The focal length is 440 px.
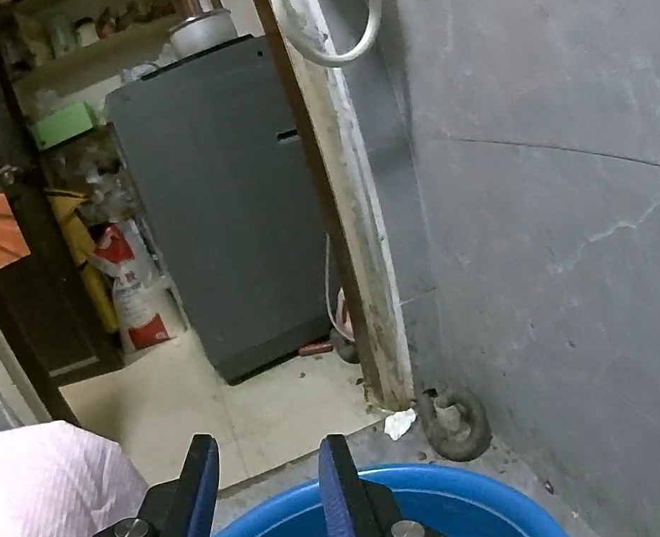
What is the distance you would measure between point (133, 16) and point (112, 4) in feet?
0.396

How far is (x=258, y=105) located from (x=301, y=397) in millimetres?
738

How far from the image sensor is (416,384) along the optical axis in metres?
0.934

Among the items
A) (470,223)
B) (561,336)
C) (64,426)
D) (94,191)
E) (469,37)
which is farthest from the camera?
(94,191)

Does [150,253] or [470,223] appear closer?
[470,223]

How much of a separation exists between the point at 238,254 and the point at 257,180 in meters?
0.192

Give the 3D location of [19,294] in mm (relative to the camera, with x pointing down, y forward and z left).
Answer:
(57, 1265, 1085)

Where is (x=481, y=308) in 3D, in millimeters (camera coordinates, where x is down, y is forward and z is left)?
(62, 730, -264)

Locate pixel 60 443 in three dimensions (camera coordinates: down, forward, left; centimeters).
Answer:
(13.5, 27.9, 21.2)

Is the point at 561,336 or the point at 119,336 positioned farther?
the point at 119,336

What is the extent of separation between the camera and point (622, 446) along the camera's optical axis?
462 millimetres

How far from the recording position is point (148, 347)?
153.4 centimetres

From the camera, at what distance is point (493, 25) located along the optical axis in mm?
455

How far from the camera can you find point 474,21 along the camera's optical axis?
0.483m

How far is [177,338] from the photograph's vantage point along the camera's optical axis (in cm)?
155.7

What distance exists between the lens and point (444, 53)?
0.565 m

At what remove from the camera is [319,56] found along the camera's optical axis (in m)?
0.573

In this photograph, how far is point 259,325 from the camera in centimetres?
116.3

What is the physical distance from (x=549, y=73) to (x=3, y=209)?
4.981 ft

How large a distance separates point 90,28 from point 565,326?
2010 millimetres

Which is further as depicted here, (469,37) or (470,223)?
(470,223)

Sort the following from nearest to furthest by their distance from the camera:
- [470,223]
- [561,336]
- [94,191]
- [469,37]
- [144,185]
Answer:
1. [469,37]
2. [561,336]
3. [470,223]
4. [144,185]
5. [94,191]

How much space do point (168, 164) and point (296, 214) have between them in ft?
1.131
